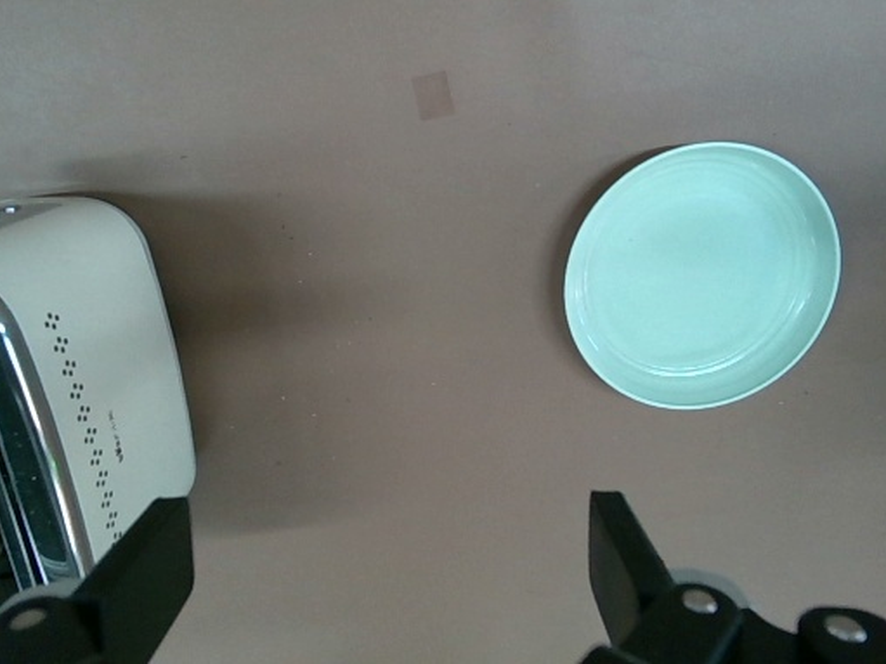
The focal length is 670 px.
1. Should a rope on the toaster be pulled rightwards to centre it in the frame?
Yes
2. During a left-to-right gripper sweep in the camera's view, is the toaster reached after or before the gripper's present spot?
Before
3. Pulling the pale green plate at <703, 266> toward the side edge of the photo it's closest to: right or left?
Right
